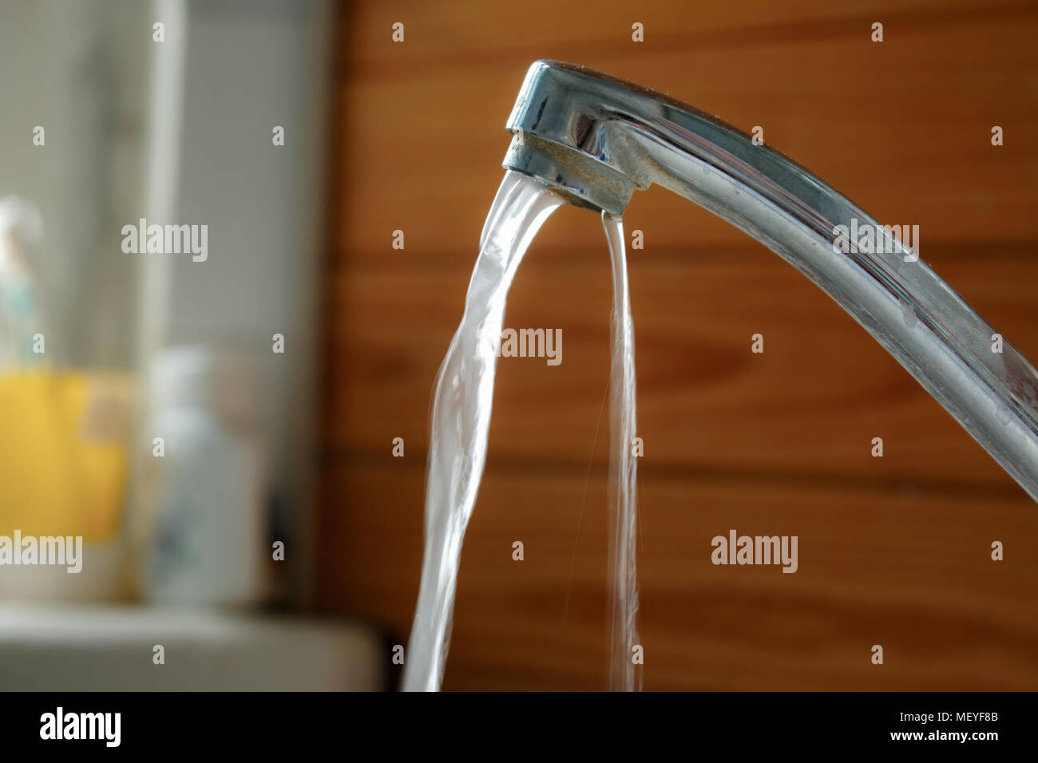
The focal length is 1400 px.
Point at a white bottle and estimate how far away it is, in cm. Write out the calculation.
Position in the image: (204, 479)
Endpoints: (198, 345), (208, 603)
Size in the image = √((208 - 198)² + (603 - 345)²) = 258 px
Actual size ≈ 9.8 cm
Distance = focal length × actual size / size in the image = 1400 × 9.8 / 258 = 53.2 cm
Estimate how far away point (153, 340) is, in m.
0.569
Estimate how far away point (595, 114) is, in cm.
25.6
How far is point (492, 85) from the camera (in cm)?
51.5
